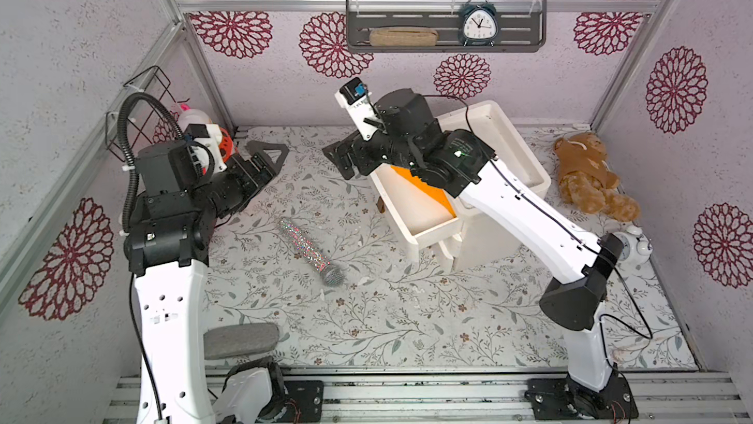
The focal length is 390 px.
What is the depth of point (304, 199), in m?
1.067
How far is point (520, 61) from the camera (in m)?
1.105
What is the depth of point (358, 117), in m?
0.606
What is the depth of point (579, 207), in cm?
94.7
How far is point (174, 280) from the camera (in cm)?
42.6
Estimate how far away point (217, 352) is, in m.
0.784
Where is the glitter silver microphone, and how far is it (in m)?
(333, 276), 0.875 m
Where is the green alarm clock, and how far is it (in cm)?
(479, 20), 91.6 cm
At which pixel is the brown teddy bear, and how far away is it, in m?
(586, 183), 0.976 m
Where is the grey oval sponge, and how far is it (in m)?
(239, 339), 0.791 m
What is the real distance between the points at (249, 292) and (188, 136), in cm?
45.9
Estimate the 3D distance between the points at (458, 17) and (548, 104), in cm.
46.7
